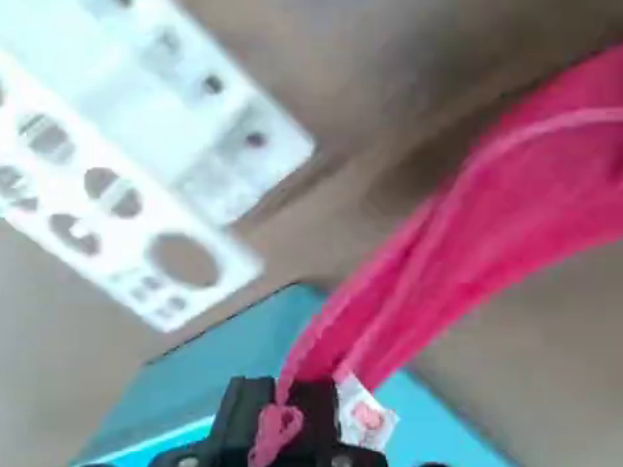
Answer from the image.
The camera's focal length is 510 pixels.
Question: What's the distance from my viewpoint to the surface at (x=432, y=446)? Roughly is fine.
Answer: About 0.34 metres.

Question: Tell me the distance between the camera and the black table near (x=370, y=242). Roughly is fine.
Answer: No black table in view.

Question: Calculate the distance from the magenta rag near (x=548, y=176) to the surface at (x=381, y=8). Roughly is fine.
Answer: About 0.10 metres.

